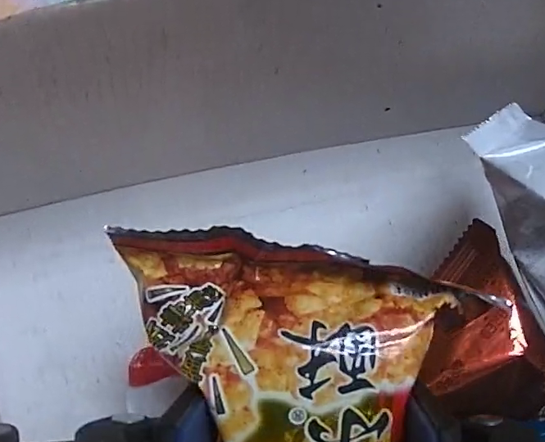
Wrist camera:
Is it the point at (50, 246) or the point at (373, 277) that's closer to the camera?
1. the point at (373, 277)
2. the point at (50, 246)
1. the point at (373, 277)
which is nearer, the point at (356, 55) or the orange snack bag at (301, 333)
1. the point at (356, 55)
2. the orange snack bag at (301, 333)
2. the orange snack bag at (301, 333)
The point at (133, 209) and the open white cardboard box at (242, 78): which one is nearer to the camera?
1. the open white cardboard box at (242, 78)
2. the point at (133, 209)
1. the open white cardboard box at (242, 78)
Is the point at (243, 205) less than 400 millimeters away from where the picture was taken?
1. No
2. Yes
2. Yes
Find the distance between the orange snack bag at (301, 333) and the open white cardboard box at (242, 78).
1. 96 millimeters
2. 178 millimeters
1. 96 millimeters
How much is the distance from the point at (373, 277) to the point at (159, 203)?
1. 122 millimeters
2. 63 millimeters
1. 122 millimeters
